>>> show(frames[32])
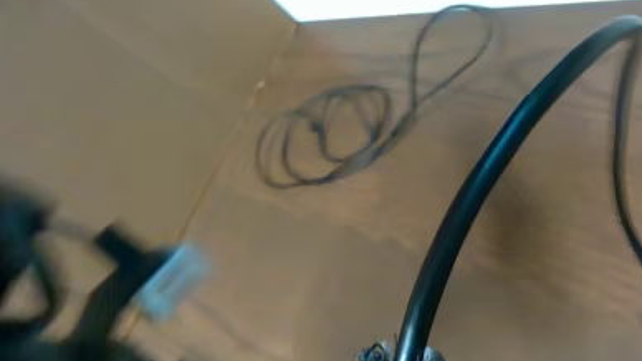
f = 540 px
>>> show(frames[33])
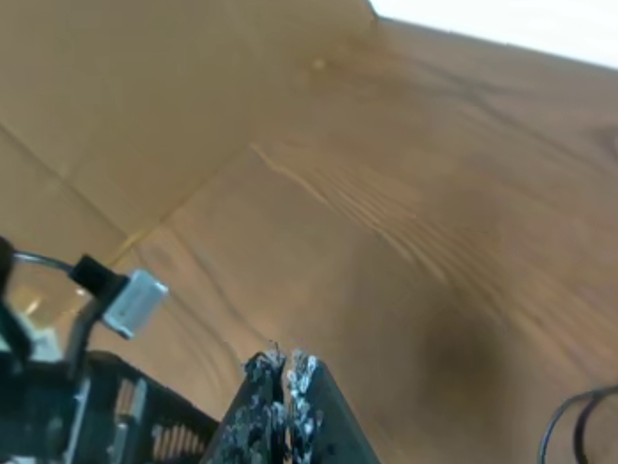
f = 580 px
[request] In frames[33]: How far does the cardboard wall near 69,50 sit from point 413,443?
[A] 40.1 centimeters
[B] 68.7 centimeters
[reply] [B] 68.7 centimeters
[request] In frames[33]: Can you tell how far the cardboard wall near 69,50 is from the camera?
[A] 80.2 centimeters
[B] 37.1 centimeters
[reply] [A] 80.2 centimeters
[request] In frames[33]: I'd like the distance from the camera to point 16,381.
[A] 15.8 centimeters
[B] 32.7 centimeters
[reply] [B] 32.7 centimeters
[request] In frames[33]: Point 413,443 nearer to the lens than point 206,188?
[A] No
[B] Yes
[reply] [B] Yes
